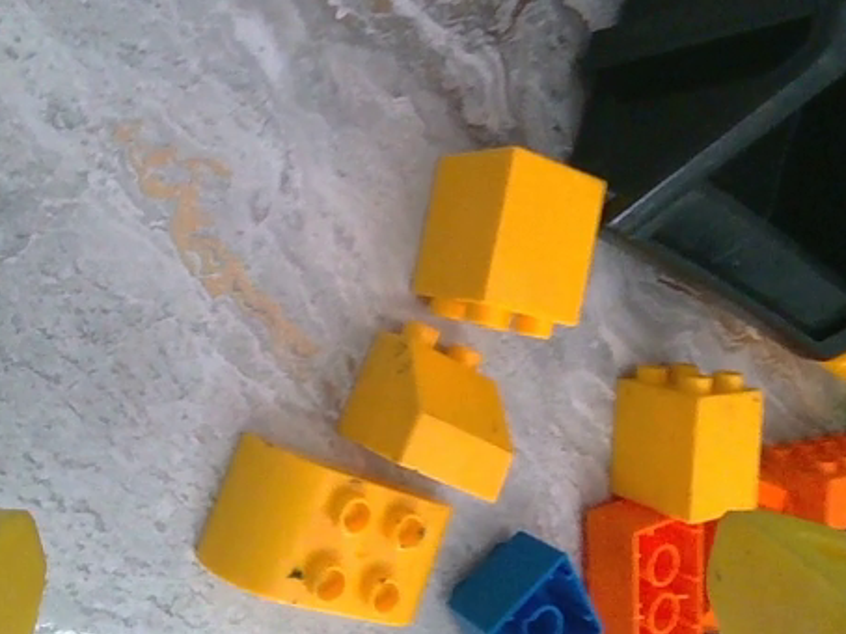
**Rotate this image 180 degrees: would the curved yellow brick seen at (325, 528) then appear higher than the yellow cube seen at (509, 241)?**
yes

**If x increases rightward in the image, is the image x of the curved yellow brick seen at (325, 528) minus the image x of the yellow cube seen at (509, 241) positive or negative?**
negative

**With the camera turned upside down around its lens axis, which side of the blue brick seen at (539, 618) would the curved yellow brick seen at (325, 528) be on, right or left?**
right

